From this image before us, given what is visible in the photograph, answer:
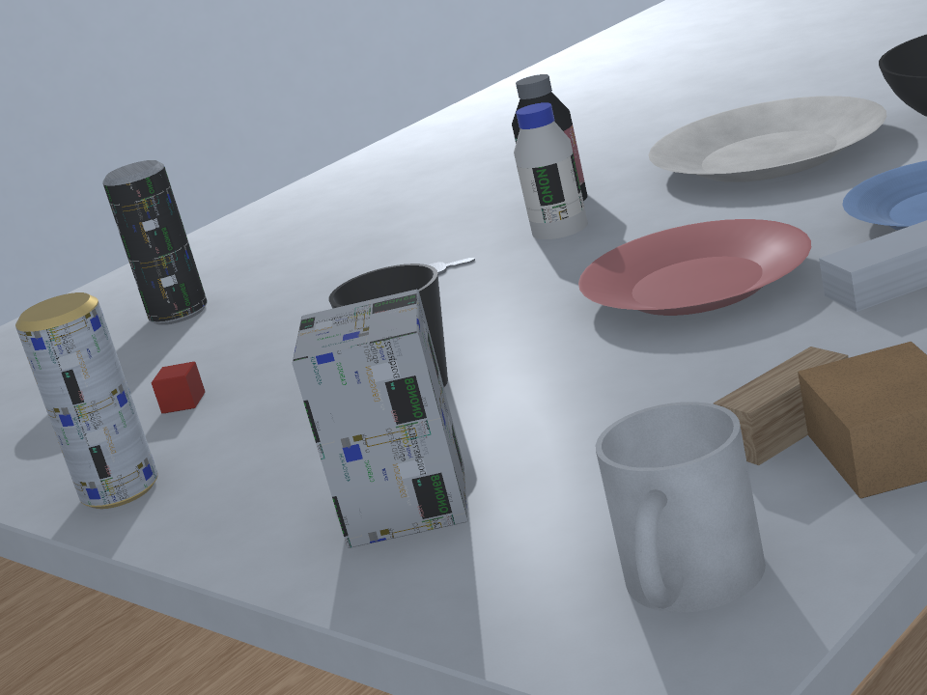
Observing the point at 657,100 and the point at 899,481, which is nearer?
the point at 899,481

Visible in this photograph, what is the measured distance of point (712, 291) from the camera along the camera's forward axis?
107.7 centimetres

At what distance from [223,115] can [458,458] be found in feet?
11.614

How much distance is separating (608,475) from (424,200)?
79.6 cm

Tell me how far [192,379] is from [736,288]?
1.308 feet

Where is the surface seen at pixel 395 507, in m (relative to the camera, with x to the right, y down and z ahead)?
(-0.038, 0.089, 0.849)

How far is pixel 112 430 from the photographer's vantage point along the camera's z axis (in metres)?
0.965

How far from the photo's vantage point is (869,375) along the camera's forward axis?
813 millimetres

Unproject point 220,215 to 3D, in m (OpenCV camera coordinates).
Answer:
(-0.704, -0.382, 4.403)

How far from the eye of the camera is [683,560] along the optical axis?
0.710 m

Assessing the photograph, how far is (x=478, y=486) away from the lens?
89.3 cm

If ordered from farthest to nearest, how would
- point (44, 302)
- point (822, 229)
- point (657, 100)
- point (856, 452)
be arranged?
point (657, 100) → point (822, 229) → point (44, 302) → point (856, 452)

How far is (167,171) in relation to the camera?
14.304 feet

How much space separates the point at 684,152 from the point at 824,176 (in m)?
0.156

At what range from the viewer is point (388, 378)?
2.692ft

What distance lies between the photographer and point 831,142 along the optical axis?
4.368 ft

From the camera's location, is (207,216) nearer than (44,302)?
No
